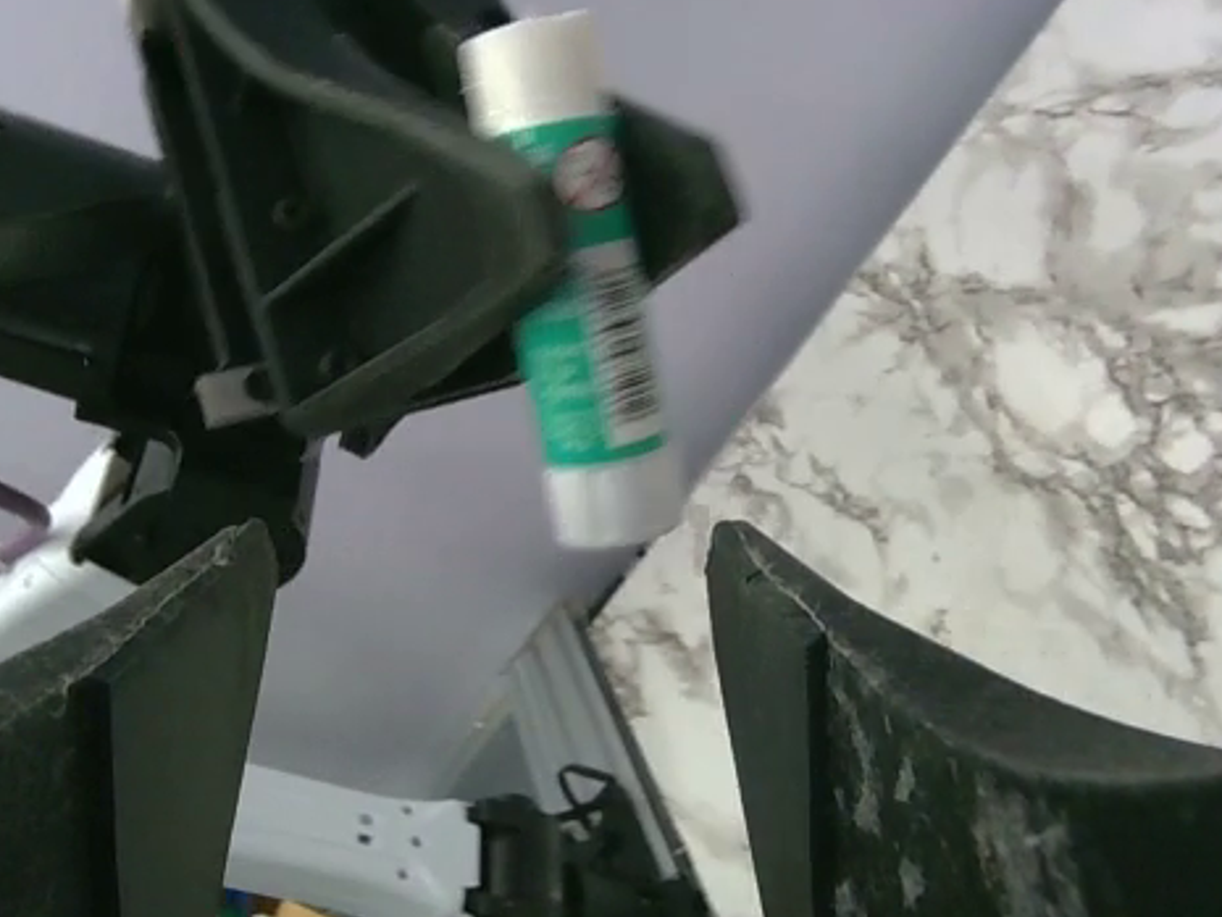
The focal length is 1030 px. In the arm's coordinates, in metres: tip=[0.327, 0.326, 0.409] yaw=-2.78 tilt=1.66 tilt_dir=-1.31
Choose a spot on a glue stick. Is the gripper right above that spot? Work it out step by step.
Glue stick: at (534, 69)
Where the gripper would land: right of the picture
Error right in the picture ≈ 0.048 m (as if seen from straight overhead; perspective puts the point's pixel left of the landing spot)
Error up in the picture ≈ 0.033 m
Picture right, in the arm's axes = (cos(yaw), sin(yaw)) = (cos(-2.78), sin(-2.78)) = (-0.935, -0.354)
Picture up, in the arm's axes = (-sin(yaw), cos(yaw)) = (0.354, -0.935)
Move = error right * picture right + error up * picture up = 0.048 * (-0.935, -0.354) + 0.033 * (0.354, -0.935) = (-0.033, -0.048) m
Goal = tip + move = (0.327, 0.326) + (-0.033, -0.048) = (0.294, 0.278) m
Distance to move = sqrt((-0.033)^2 + (-0.048)^2) = 0.058 m
Lined up (within 0.02 m)? 0.058 >= 0.02, so no
